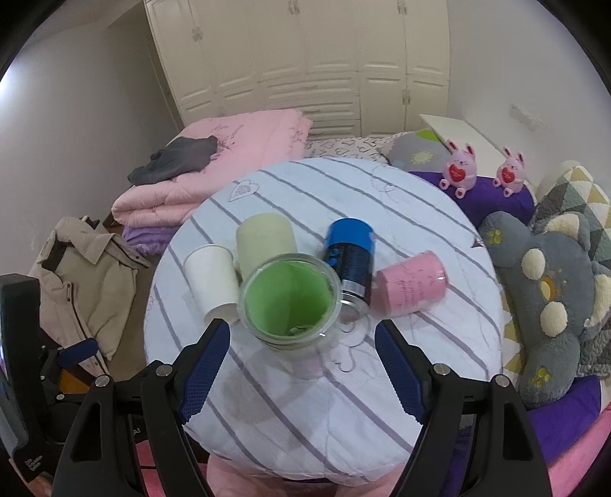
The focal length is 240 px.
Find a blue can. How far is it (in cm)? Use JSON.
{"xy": [348, 244], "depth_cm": 25.6}
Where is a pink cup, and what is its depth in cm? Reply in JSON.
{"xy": [412, 285], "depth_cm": 21.8}
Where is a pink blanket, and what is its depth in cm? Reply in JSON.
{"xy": [255, 140], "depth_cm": 102.3}
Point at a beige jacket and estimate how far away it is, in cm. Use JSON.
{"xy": [100, 273], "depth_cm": 61.2}
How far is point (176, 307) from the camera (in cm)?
30.6
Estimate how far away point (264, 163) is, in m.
0.908
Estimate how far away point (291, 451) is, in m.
0.178
